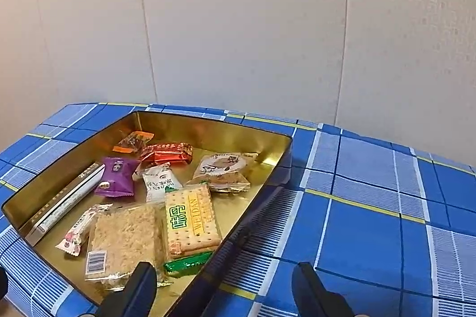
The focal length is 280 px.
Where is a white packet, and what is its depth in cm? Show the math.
Position in the image: (160, 182)
Edge pixels: (145, 189), (173, 173)
Apparent size = √((173 - 145)² + (189 - 173)²) = 32 px
Physical size ≈ 4.1 cm
Depth = focal length × physical size / apparent size = 280 × 4.1 / 32 = 35.9 cm
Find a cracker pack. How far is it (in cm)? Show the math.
Position in the image: (191, 223)
Edge pixels: (165, 225), (214, 214)
Apparent size = √((214 - 165)² + (225 - 214)²) = 50 px
Physical size ≈ 4.9 cm
Depth = focal length × physical size / apparent size = 280 × 4.9 / 50 = 27.4 cm
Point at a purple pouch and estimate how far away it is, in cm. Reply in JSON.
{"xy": [114, 176], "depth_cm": 33.8}
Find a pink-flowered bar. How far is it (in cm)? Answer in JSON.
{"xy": [80, 229], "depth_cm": 27.9}
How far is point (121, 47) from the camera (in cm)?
53.9
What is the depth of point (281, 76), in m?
0.462
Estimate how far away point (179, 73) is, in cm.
53.4
